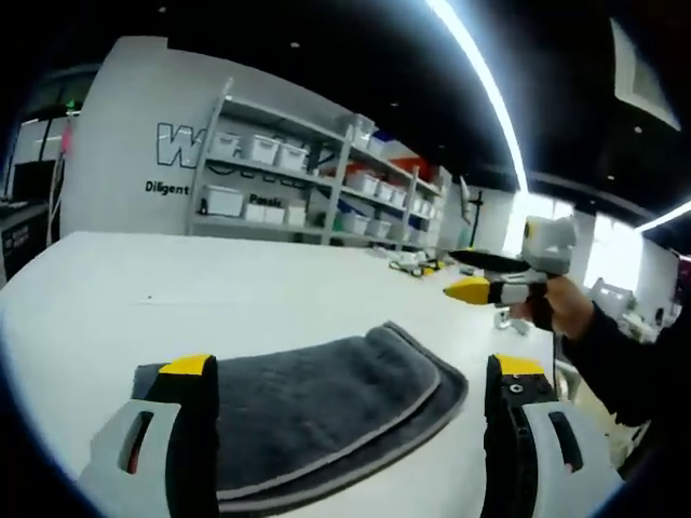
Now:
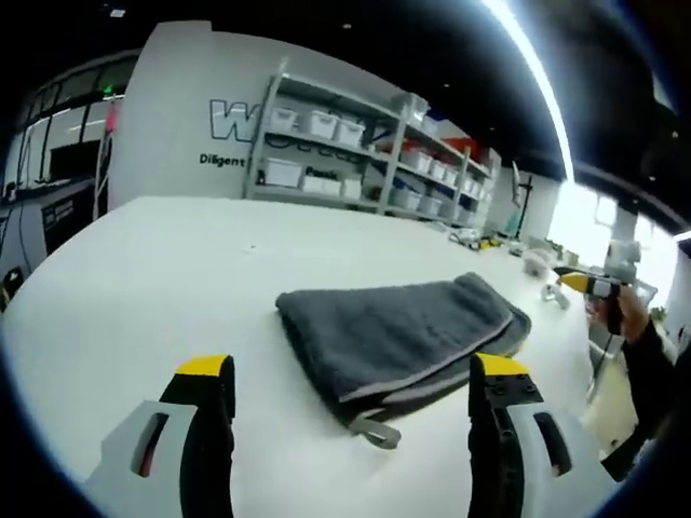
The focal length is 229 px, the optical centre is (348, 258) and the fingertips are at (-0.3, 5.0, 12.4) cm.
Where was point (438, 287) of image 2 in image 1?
[337, 351]
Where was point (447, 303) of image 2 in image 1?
[341, 376]
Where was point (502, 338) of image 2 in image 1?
[419, 416]
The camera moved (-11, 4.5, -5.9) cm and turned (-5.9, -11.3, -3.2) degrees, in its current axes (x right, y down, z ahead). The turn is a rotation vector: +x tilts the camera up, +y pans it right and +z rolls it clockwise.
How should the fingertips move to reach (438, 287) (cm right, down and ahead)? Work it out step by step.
Match in image 1: (337, 351)
Lens distortion: too large to triangulate
Depth by eye ~ 35.0 cm
Right of the camera ~ 14.6 cm
Down from the camera ~ 4.7 cm
From the fingertips = (right, down, depth) - fingertips = (14.6, 4.7, 35.0) - (-0.3, 5.0, 12.4) = (14.9, -0.3, 22.6) cm
Is that point where the fingertips would close? no
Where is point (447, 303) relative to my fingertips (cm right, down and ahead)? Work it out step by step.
Match in image 1: (341, 376)
Lens distortion: too large to triangulate
Depth by eye ~ 30.5 cm
Right of the camera ~ 14.3 cm
Down from the camera ~ 6.5 cm
From the fingertips = (right, down, depth) - fingertips = (14.3, 6.5, 30.5) - (-0.3, 5.0, 12.4) = (14.6, 1.5, 18.1) cm
Is that point where the fingertips would close? no
